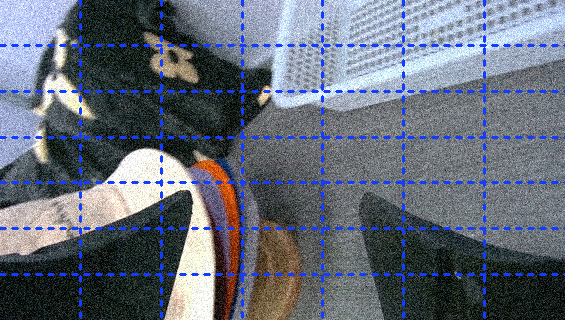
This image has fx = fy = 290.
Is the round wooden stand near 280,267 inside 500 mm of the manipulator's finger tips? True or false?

true

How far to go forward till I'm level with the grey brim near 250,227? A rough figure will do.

Around 59 mm forward.

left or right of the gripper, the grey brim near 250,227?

Pretty sure it's left.

